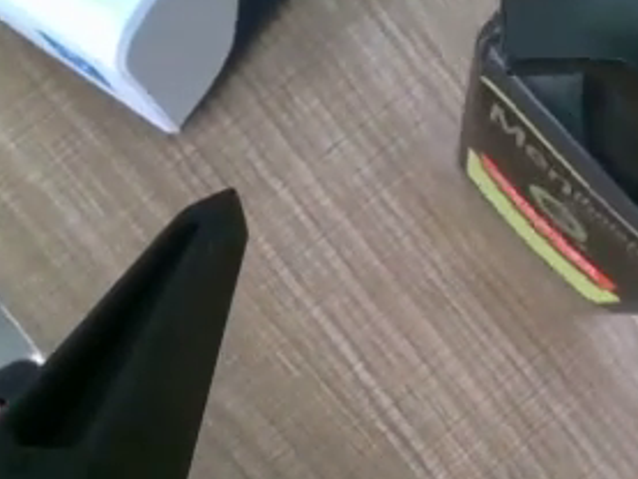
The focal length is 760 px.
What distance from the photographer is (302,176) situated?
0.22 metres

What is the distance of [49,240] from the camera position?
0.23 meters

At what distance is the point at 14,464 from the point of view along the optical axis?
0.08m

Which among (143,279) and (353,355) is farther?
(353,355)

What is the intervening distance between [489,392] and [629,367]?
4.1cm

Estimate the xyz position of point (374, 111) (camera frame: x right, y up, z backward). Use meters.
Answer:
(0.017, 0.037, -0.219)

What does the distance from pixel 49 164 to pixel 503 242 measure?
0.13 metres

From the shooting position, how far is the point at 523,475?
8.06 inches

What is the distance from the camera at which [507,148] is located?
14.7 cm

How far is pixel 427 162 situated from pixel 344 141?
0.02m

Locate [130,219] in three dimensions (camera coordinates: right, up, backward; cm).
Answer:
(-5.1, 0.5, -22.5)

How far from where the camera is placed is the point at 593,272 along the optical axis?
0.17m

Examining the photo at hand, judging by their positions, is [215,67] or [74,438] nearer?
[74,438]

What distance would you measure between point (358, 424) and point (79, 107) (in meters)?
0.12

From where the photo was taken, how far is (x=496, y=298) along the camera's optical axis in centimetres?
20.9

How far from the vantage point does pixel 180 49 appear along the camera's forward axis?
195mm

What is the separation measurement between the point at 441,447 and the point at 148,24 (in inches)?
5.17

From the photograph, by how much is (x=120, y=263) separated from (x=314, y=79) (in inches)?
2.94

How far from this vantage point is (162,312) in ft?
0.33

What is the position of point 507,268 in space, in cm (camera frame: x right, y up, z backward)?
(5.4, -0.8, -20.9)
